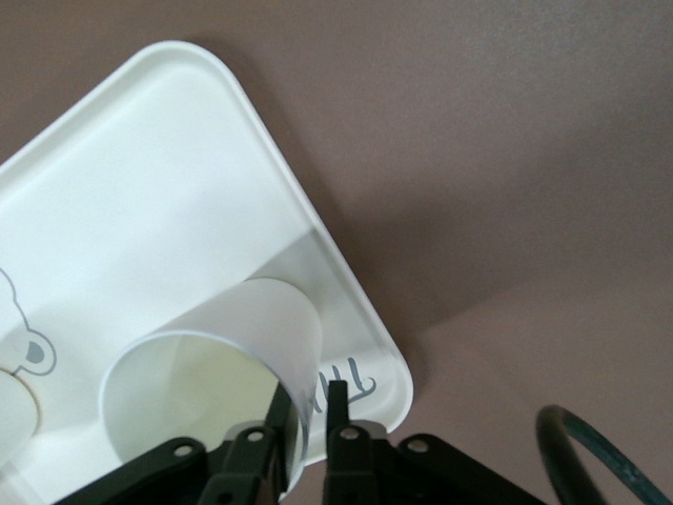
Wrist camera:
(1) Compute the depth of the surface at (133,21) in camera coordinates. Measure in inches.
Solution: 7.5 inches
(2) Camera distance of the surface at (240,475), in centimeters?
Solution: 9.4 centimeters
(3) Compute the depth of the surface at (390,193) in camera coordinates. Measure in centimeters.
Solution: 19.5 centimeters
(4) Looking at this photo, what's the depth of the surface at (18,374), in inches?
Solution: 10.1 inches
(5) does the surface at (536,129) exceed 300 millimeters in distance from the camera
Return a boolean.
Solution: false
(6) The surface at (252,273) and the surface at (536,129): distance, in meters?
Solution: 0.150 meters
